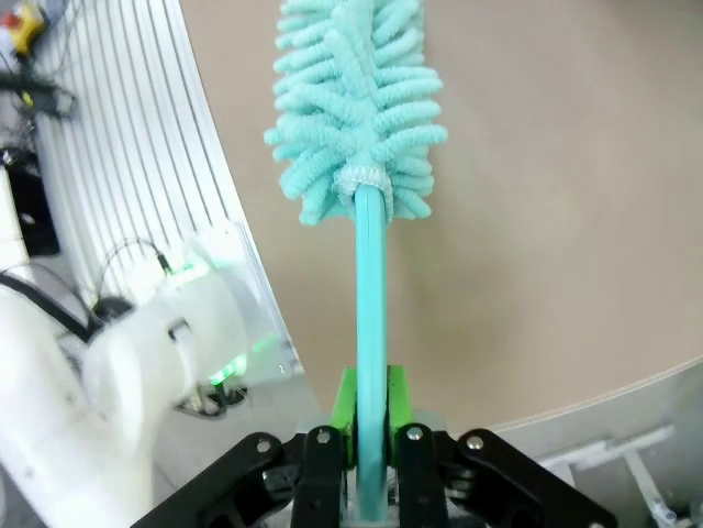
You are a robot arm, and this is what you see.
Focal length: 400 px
Prompt: Which is nearest the camera out of the teal duster at <358, 98> and the point at <225, 146>?
A. the point at <225, 146>
B. the teal duster at <358, 98>
Response: B

Prompt: How much deeper does the point at <576, 432> sit in the image than the point at <288, 237>?
A. 35 in
B. 53 in
Response: A

Prompt: Can you tell how far the point at <599, 227> is from the camera?
A. 21 in
B. 12 in
C. 7 in
D. 36 in
Response: B

Prompt: Judge whether the point at <350, 259> lies more than 33 in away from the camera.
A. Yes
B. No
Response: B

